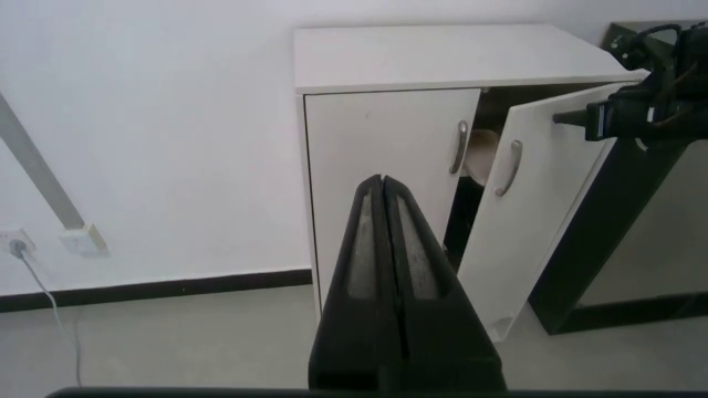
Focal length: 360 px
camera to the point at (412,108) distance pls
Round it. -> 52 cm.
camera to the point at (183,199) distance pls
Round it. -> 93 cm.
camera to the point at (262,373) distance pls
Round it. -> 101 cm.
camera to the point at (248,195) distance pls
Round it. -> 95 cm.
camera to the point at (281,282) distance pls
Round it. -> 118 cm.
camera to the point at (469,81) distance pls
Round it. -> 51 cm.
